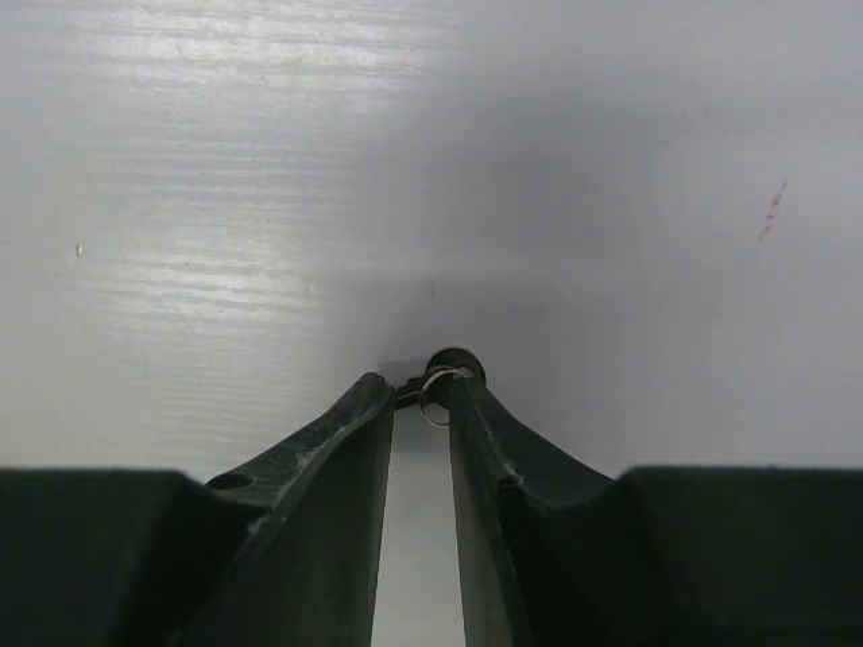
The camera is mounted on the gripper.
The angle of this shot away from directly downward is 20 deg.
